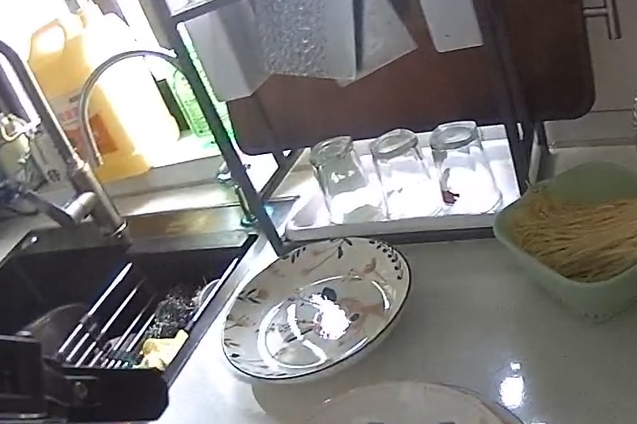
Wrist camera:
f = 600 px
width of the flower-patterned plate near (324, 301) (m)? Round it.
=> Maybe 0.18 meters.
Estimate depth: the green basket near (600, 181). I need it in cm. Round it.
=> Looks like 50 centimeters.
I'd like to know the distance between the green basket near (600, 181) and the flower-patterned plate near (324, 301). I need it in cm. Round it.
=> About 28 centimeters.
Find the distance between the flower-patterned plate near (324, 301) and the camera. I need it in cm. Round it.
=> Depth: 57 centimeters.
